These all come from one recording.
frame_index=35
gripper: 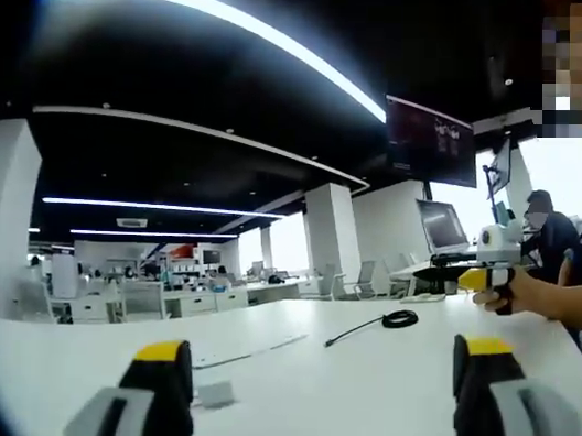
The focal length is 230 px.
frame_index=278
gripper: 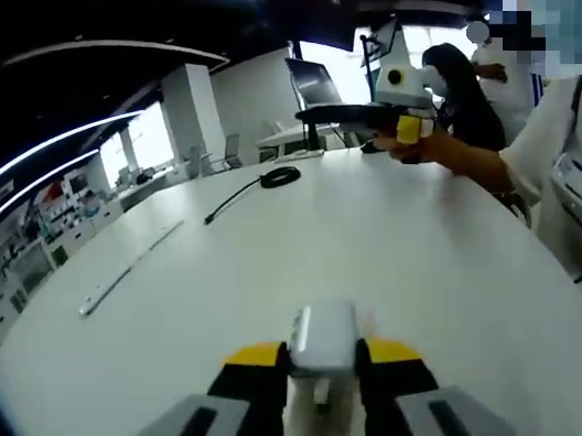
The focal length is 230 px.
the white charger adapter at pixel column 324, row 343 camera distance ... 9.4cm.
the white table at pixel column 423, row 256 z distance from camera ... 18.7cm.
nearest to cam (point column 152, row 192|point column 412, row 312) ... Point column 412, row 312.
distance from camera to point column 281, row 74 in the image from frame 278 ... 424.6cm.
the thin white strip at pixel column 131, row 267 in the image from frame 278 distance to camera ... 33.1cm.
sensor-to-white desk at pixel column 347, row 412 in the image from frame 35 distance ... 18.9cm.
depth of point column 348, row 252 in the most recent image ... 22.8cm.
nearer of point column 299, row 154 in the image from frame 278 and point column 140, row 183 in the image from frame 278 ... Point column 299, row 154 in the image from frame 278.
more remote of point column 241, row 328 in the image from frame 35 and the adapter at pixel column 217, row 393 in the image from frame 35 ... Point column 241, row 328 in the image from frame 35.
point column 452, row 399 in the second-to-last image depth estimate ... 14.5cm.
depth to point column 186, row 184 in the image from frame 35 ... 430.3cm.
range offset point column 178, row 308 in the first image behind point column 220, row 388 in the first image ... 181.6cm.
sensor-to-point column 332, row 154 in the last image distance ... 70.8cm.
